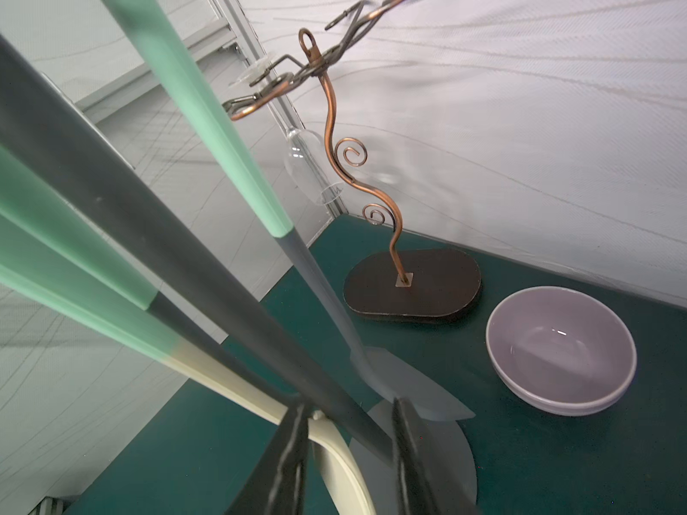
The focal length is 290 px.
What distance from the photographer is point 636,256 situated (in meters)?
0.323

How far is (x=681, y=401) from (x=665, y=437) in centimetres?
3.7

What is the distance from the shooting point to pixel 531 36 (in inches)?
10.22

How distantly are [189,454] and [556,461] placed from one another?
46.8 cm

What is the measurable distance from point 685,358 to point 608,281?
0.342ft

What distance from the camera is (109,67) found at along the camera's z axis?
0.411m

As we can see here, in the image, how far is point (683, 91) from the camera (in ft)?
0.726

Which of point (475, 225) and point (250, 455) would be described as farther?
point (475, 225)

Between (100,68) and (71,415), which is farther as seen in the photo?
(71,415)

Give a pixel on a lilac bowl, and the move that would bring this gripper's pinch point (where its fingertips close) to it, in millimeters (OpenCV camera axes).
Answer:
(561,352), offset (230, 46, 212)

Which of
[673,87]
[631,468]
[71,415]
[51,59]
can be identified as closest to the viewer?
[673,87]

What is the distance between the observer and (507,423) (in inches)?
11.94

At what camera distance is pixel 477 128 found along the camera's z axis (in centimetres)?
35.1

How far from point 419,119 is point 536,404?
1.107 feet

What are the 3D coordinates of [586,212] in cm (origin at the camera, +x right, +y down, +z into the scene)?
(28.3, -4.9, 33.4)

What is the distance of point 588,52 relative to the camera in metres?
0.243

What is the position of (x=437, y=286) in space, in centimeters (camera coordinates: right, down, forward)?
(14.1, 4.0, 43.2)

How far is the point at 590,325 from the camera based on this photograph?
0.978ft
